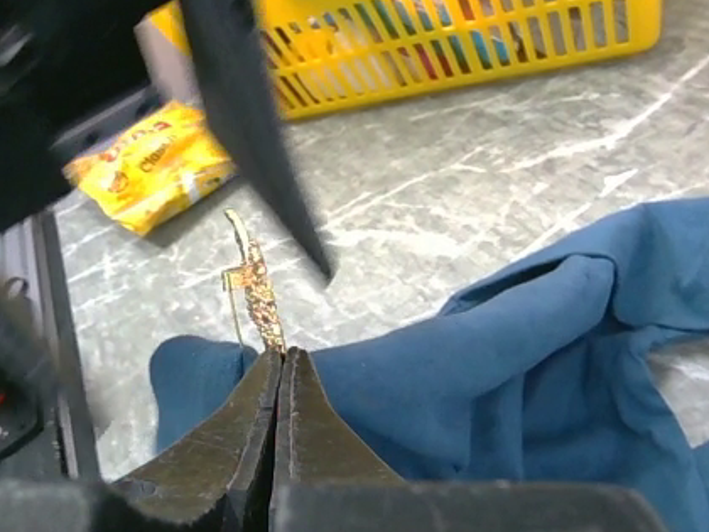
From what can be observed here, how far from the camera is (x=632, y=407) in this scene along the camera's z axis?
1.117ft

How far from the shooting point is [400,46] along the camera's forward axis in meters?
0.544

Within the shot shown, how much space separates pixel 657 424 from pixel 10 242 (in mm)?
738

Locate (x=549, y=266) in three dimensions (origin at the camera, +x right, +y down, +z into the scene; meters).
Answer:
(0.103, 0.000, 0.359)

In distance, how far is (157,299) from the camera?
58.5cm

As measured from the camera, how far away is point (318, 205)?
0.569 m

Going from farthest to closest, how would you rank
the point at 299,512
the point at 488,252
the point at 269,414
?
the point at 488,252 → the point at 269,414 → the point at 299,512

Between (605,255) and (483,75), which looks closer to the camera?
(605,255)

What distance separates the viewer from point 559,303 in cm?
32.8

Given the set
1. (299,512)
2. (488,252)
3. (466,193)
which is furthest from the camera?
(466,193)

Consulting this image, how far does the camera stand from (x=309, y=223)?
0.654ft

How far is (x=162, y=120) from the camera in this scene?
2.337 feet

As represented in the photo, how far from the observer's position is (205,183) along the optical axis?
24.55 inches

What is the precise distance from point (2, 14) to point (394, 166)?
0.402 meters

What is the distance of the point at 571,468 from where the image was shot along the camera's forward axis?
336 millimetres

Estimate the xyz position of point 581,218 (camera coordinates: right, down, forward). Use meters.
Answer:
(0.146, -0.030, 0.440)

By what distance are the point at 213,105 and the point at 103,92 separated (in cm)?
3.8

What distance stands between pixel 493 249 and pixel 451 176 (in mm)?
86

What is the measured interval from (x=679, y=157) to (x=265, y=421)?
413mm

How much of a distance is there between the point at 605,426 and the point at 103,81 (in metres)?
0.285

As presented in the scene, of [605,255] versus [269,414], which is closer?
[269,414]

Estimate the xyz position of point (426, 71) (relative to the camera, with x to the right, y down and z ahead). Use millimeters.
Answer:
(59, -161, 561)

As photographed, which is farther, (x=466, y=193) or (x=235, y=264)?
(x=235, y=264)
